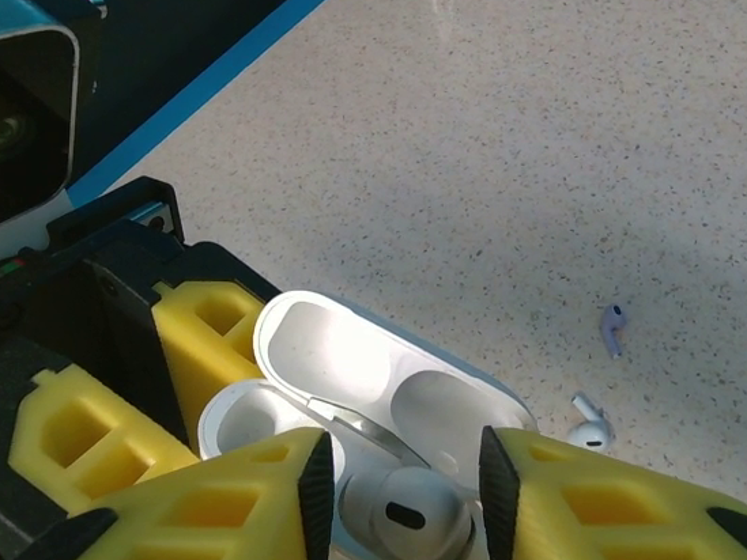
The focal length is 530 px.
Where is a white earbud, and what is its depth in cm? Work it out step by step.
Position in the image: (407, 514)
Edges: (340, 515), (470, 515)
Size in pixels = 470 − 340 = 130 px
Physical size ≈ 2.3 cm
Depth = focal length × physical size ÷ size in pixels = 530 × 2.3 ÷ 130 = 9.4 cm
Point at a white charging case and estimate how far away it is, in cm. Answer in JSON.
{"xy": [370, 360], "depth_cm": 10.4}
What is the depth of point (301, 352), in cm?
10.9
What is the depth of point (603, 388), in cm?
31.2
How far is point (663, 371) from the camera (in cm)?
30.6
